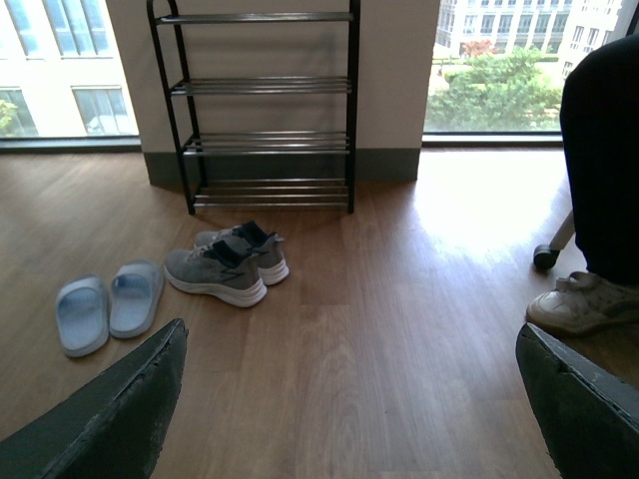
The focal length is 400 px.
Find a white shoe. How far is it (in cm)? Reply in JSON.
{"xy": [586, 304], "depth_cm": 80.3}
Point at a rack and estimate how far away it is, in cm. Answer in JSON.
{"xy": [203, 147], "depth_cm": 127.4}
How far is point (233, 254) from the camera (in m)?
0.861
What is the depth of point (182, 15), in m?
0.985
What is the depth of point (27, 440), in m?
0.062
